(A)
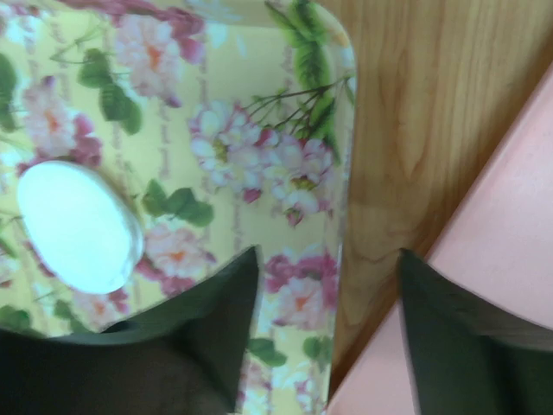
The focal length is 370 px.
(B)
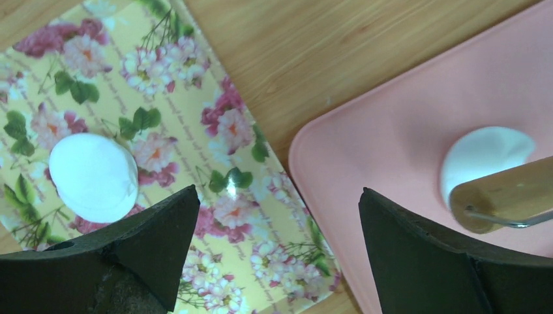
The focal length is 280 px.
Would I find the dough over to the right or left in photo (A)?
left

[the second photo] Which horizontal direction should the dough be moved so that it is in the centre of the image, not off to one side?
right

